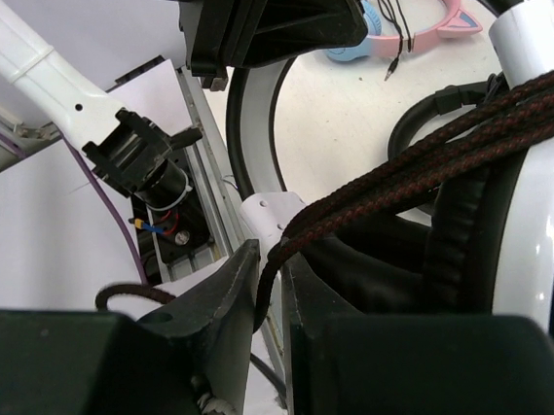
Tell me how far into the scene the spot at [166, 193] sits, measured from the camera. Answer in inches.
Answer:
The camera is 18.5 in from the spot at [166, 193].
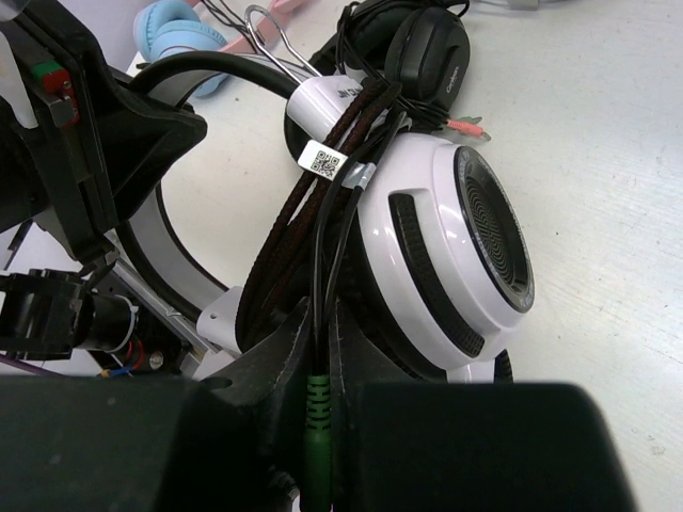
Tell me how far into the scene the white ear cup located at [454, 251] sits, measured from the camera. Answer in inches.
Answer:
The camera is 5.2 in from the white ear cup located at [454, 251].
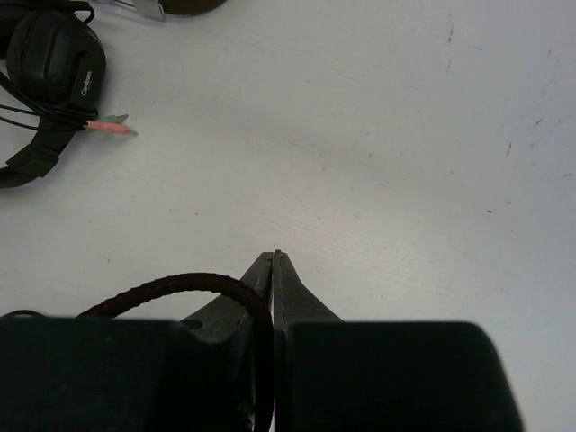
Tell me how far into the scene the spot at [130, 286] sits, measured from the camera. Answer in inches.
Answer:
The camera is 12.7 in from the spot at [130, 286].
